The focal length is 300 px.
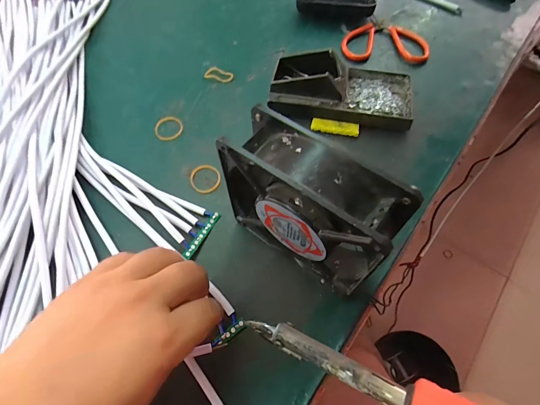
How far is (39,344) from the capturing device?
0.147 m

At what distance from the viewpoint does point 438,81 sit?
0.365 metres

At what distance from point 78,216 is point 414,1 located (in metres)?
0.552

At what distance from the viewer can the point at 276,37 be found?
428 mm

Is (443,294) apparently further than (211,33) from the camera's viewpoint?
Yes

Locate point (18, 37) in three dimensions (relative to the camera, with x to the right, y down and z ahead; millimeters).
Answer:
(-339, -222, 408)

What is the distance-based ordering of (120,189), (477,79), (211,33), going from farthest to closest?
(211,33) → (477,79) → (120,189)

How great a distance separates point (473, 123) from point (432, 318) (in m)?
1.222

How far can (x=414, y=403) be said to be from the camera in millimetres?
154

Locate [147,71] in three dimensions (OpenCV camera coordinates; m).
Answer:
(-0.159, -0.169, 0.393)

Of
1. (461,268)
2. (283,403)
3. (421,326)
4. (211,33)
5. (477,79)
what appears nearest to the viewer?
(283,403)

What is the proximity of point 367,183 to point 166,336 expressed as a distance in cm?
13.8

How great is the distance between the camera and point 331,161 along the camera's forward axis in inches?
6.85

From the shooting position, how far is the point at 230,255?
276 mm

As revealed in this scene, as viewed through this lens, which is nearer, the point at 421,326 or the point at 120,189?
the point at 120,189

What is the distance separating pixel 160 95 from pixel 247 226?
215mm

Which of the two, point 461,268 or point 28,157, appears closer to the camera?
point 28,157

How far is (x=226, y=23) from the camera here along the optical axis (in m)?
0.443

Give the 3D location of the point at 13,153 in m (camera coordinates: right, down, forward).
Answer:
(-0.255, -0.049, 0.302)

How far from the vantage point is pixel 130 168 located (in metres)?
0.309

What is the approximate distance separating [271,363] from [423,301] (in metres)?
1.337

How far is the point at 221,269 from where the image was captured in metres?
0.272

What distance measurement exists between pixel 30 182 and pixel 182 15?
1.060 feet
